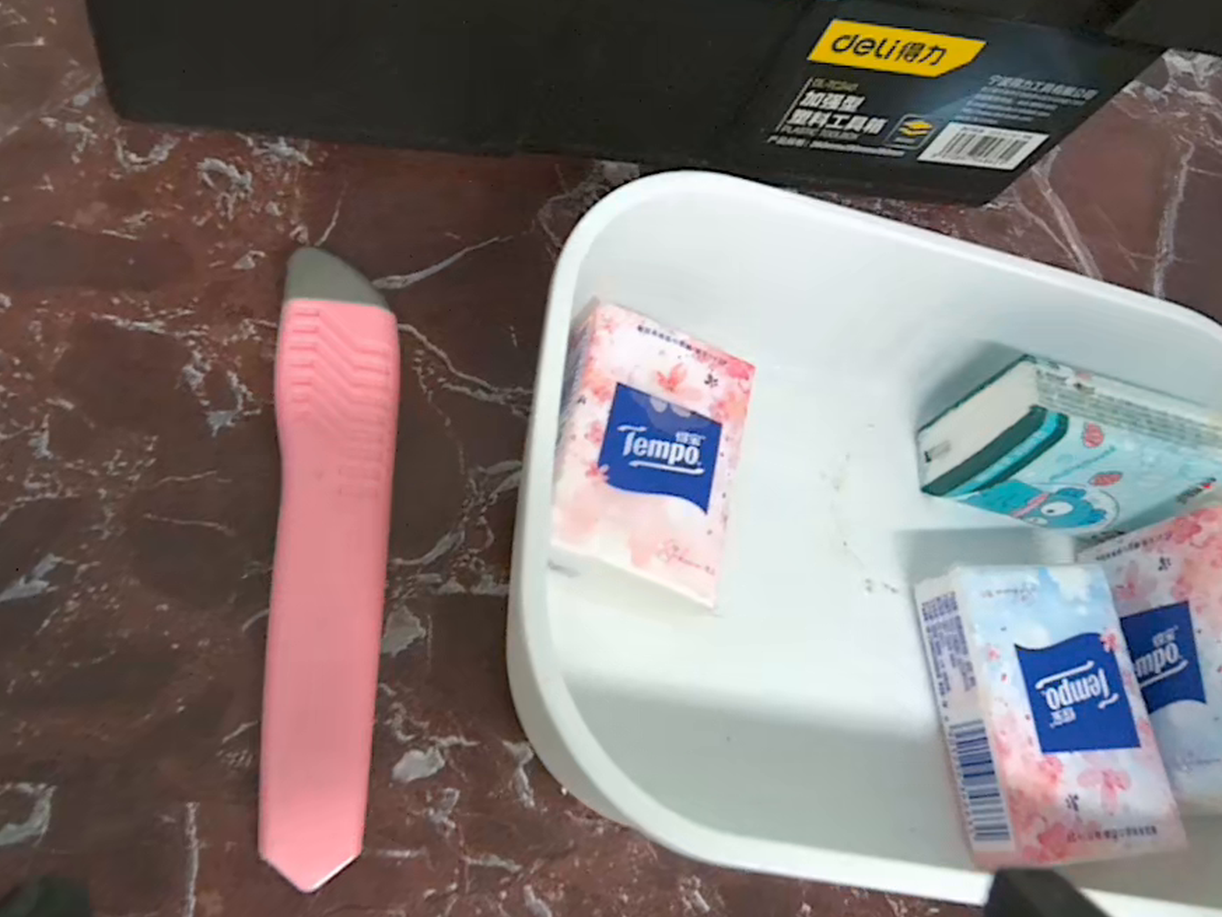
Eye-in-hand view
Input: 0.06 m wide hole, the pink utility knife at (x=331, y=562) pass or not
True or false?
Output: True
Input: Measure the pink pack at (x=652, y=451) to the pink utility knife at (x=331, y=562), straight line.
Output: 0.090 m
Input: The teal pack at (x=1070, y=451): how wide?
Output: 0.053 m
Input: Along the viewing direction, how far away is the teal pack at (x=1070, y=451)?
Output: 0.278 m
